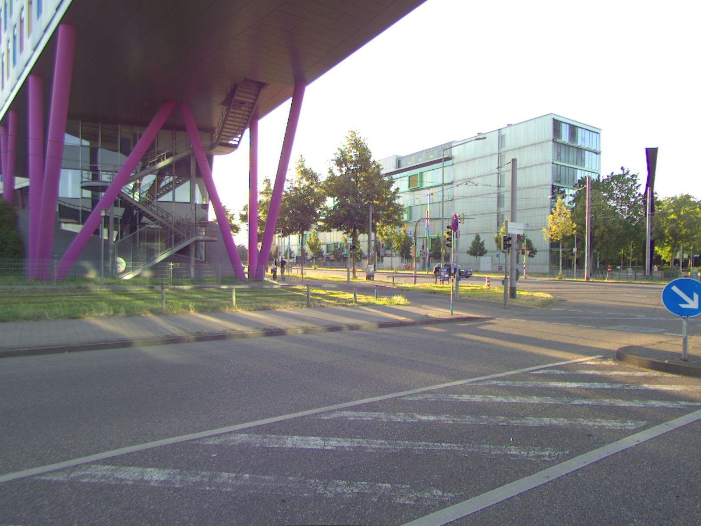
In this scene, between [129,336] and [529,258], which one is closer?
[129,336]

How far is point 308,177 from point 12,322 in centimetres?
4091

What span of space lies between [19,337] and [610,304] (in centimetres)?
1963

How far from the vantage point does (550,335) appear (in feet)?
33.3

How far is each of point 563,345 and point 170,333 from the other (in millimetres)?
7936

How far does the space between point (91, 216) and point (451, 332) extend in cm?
2508

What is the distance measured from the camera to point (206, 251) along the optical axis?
36307 mm

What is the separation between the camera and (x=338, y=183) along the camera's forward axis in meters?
37.3

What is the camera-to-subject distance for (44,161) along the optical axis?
21.5 meters

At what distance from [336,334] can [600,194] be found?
6511 centimetres

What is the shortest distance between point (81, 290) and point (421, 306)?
15.3 m

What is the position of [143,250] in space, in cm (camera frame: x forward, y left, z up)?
(2891, 1421, 84)

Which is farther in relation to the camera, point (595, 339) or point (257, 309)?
point (257, 309)

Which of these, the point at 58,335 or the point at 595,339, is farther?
the point at 595,339

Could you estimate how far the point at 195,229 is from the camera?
30775mm

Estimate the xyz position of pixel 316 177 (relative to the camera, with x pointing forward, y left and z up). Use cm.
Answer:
(4883, 391, 929)

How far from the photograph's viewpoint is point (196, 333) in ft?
29.8

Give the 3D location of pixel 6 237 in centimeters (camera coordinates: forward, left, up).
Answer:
(2843, 2355, 165)

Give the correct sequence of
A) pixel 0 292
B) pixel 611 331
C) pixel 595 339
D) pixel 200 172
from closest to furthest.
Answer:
pixel 595 339, pixel 611 331, pixel 0 292, pixel 200 172

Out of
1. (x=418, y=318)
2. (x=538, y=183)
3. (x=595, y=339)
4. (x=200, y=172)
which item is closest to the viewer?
(x=595, y=339)

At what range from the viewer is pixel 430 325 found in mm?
11566

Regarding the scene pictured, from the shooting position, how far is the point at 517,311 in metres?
15.9

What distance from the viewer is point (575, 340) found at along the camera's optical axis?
944 cm
